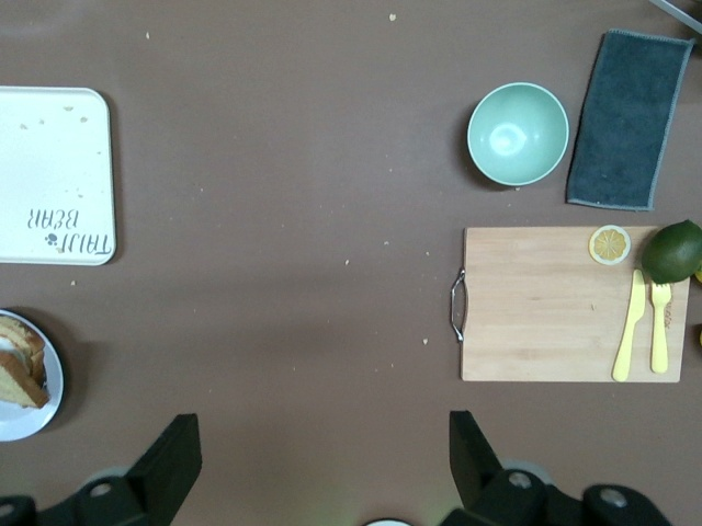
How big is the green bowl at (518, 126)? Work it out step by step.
True size ≈ 13.1 cm
Edges: (481, 170), (554, 98)
Size in the image = sqrt((554 - 481)^2 + (170 - 98)^2) = 103 px
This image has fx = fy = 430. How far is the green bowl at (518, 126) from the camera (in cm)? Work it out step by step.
Distance = focal length * true size / size in the image = 430 * 13.1 / 103 = 54.7 cm
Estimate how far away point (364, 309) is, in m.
0.659
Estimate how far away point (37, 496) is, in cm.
73.4
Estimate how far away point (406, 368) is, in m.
0.669
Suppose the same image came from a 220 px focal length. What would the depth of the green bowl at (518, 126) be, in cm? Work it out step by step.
Distance = focal length * true size / size in the image = 220 * 13.1 / 103 = 28.0 cm
